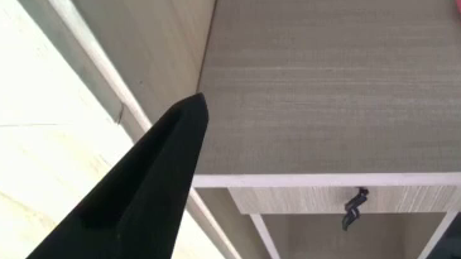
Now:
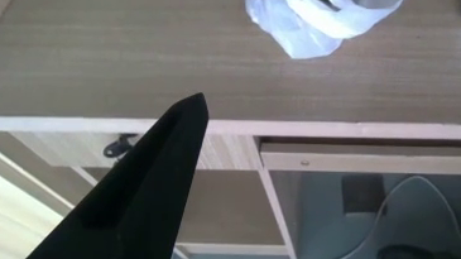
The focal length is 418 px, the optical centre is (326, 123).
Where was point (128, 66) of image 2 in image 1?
[367, 113]
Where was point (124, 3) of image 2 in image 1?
[332, 40]
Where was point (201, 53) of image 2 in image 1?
[440, 96]
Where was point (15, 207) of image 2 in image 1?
[182, 256]
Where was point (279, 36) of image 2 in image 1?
out of view
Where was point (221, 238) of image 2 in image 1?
out of view
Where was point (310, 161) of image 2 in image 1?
out of view
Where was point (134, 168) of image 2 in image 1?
on the gripper
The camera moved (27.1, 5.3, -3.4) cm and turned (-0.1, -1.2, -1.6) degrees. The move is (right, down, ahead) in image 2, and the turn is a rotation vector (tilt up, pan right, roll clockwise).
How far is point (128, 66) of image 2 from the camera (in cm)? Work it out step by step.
Same point in image 1: (367, 113)
Lens distortion: small
Corrected for the turn = (367, 113) rotated by (0.1, 1.2, 1.6) degrees = (376, 114)
Parallax in x = 376 − 128 = 248 px
Pixels from centre = 376 − 326 = 50 px
Depth = (focal length × move right − pixels from centre × move ahead) ÷ parallax = (418 × 27.1 − 50 × (-3.4)) ÷ 248 = (11327.8 − (-170)) ÷ 248 = 11497.8 ÷ 248 = 46.4 cm
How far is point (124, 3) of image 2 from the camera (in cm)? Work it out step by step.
Same point in image 1: (332, 40)
Lens distortion: small
Corrected for the turn = (332, 40) rotated by (0.1, 1.2, 1.6) degrees = (343, 40)
Parallax in x = 343 − 124 = 219 px
Pixels from centre = 343 − 326 = 17 px
Depth = (focal length × move right − pixels from centre × move ahead) ÷ parallax = (418 × 27.1 − 17 × (-3.4)) ÷ 219 = (11327.8 − (-57.8)) ÷ 219 = 11385.6 ÷ 219 = 52.0 cm
